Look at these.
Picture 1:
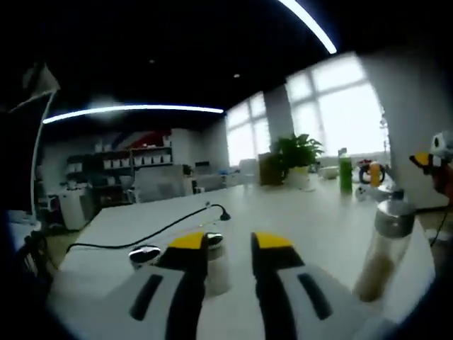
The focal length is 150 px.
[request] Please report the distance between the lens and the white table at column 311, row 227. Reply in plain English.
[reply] I'd estimate 0.32m.
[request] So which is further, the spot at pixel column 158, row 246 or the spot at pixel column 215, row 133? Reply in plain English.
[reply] The spot at pixel column 215, row 133 is deeper.
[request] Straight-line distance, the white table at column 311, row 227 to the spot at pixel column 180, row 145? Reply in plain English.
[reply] Around 5.28m, point to point.
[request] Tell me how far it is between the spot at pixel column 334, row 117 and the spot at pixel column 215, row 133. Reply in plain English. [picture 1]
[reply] Best guess: 4.10m.
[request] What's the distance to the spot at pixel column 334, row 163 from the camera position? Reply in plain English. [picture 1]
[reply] Looks like 1.98m.
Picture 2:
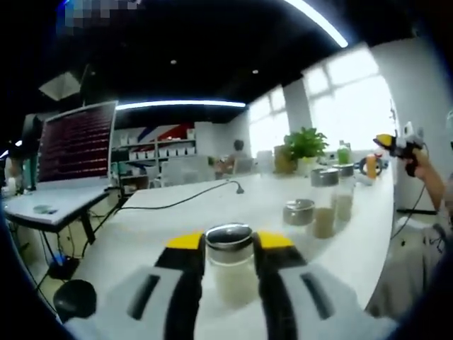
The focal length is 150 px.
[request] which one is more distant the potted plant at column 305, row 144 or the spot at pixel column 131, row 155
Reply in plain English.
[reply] Looks like the spot at pixel column 131, row 155.
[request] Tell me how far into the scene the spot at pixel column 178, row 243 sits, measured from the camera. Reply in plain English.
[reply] The depth is 0.09m.
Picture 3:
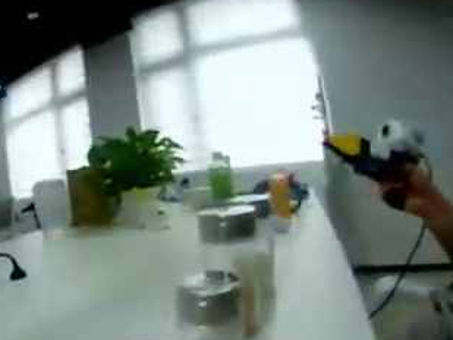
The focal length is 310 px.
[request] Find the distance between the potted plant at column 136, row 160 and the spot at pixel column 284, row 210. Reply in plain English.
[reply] It comes to 0.55m.
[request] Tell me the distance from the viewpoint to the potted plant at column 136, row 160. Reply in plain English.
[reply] Close to 1.09m.
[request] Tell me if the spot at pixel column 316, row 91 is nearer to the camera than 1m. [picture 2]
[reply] no
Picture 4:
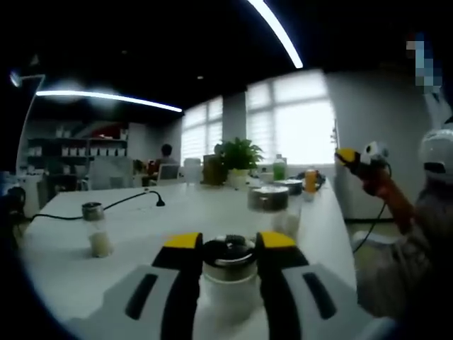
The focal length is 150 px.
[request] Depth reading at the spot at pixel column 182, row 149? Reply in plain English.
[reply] 4.40m from the camera.
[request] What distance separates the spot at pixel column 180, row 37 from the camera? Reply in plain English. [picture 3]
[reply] About 2.83m from the camera.
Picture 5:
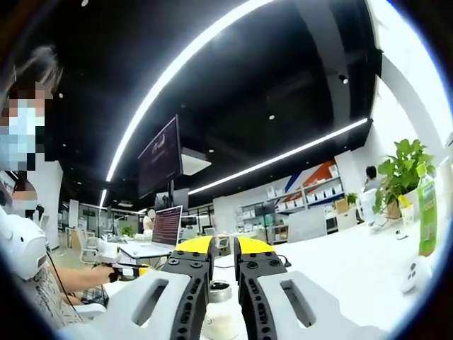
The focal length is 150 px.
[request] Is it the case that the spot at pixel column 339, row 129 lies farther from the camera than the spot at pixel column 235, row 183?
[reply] no
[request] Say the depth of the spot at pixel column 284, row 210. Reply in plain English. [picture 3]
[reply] Its depth is about 0.90m.
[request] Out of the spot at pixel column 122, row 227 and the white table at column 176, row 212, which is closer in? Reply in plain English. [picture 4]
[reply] The spot at pixel column 122, row 227, I think.
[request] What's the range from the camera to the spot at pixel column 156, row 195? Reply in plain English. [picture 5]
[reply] About 2.15m.
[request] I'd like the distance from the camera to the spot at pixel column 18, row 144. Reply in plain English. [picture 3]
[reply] That's 3.59m.
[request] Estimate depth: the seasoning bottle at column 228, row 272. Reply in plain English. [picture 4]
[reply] About 0.09m.
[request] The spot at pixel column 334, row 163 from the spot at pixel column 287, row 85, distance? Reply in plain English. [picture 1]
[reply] Around 1.83m, point to point.
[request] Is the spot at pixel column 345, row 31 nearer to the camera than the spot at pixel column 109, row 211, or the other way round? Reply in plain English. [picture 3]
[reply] The nearer one is the spot at pixel column 109, row 211.
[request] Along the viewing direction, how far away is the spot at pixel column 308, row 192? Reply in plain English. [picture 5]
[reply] Close to 4.65m.
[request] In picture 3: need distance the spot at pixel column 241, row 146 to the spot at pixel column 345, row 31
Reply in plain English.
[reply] Just about 1.45m.
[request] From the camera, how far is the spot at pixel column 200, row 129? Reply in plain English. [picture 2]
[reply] Its depth is about 5.53m.
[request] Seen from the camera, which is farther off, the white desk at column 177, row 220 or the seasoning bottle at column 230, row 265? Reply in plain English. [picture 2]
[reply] It would be the white desk.
